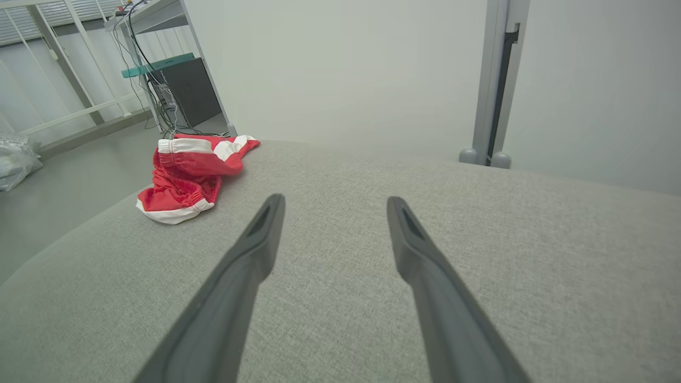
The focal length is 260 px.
Question: The point at (55, 204) is how far from the camera (mm)? Digits only.
Answer: 1384

Question: What's the distance to the point at (235, 50) from the camera position (mm)? Digits only.
Answer: 910

Question: Give me the range from the camera to the point at (346, 106). (Unit: mm) Digits only.
Answer: 772

Question: How far apart, point to point, are the point at (55, 204) and the point at (346, 106) (mm)? Digits only.
Answer: 1746

Question: Roughly how far is the point at (577, 330) from the point at (235, 50) in the actual scene (mm)? Digits only.
Answer: 1080

Question: For this image, is the camera closer to the point at (459, 256) or not, when compared with the point at (381, 234)? Yes or no?
Answer: yes

Question: Range to the point at (368, 63) (mm)? Digits only.
Answer: 662

Question: Would the point at (577, 330) be more than 80 millimetres from the camera in this shot? Yes or no?
Answer: yes

